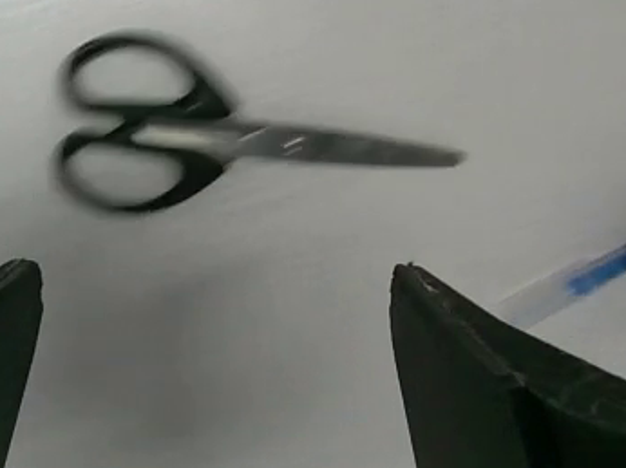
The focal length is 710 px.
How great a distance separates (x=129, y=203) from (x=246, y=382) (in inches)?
3.45

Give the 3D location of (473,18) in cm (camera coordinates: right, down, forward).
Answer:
(6.2, -8.4, 28.0)

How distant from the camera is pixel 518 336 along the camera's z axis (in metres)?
0.106

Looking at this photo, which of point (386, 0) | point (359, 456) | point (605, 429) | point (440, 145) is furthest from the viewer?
point (359, 456)

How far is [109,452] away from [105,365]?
3.7 cm

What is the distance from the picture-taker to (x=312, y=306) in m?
0.289

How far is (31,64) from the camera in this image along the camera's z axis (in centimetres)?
23.4

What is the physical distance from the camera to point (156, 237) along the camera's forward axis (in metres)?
0.263

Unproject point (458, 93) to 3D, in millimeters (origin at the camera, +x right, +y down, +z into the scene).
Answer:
(57, -56, 286)

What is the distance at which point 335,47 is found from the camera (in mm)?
266

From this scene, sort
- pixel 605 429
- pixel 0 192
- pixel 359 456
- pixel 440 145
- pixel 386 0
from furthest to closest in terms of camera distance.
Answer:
1. pixel 359 456
2. pixel 440 145
3. pixel 386 0
4. pixel 0 192
5. pixel 605 429

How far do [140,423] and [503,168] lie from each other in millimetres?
180

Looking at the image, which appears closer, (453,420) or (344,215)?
(453,420)

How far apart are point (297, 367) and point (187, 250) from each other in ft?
0.225

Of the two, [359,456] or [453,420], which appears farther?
[359,456]

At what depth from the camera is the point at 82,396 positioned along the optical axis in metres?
0.269

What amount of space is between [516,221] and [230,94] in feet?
0.438

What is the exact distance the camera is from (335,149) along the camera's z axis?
27.4 cm

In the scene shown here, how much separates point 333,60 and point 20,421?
7.16 inches

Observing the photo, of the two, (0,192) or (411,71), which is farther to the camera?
(411,71)

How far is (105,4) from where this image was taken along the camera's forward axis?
23.7cm

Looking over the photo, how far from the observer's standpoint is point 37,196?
0.806 feet

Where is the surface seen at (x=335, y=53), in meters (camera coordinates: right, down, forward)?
(0.008, -0.068, 0.267)
